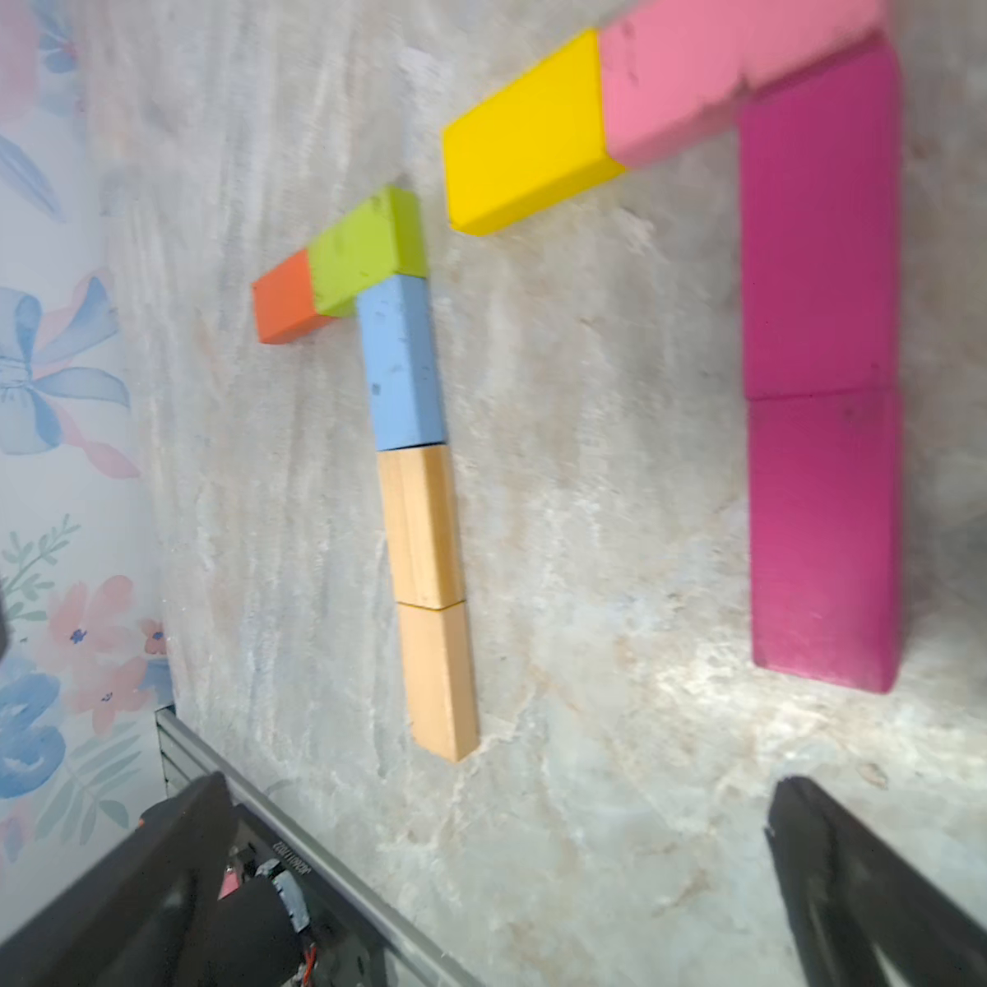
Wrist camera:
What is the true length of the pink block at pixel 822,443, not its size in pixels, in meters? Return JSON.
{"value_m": 0.06}
